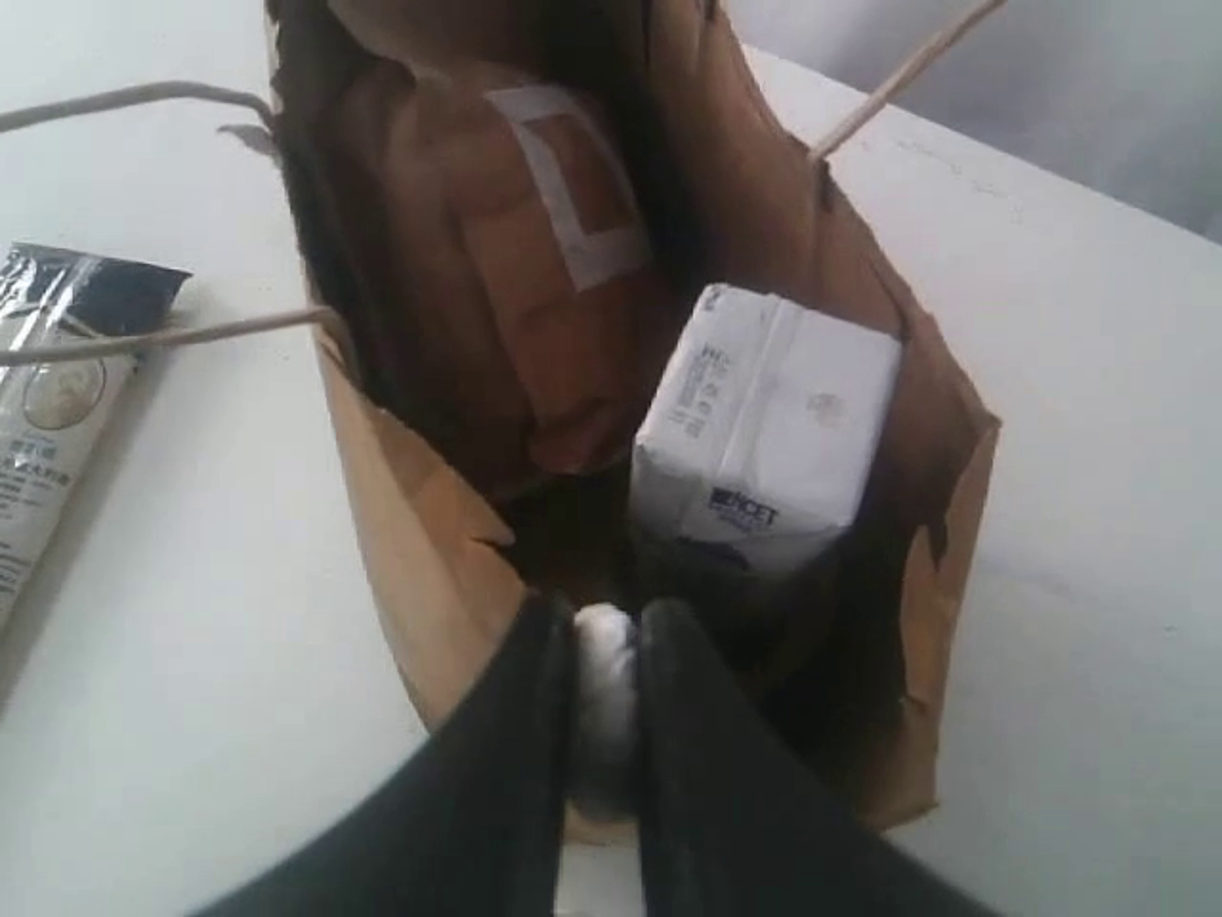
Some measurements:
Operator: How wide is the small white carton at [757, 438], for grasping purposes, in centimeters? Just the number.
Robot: 4.3
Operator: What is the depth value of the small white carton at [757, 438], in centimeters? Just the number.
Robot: 18.2
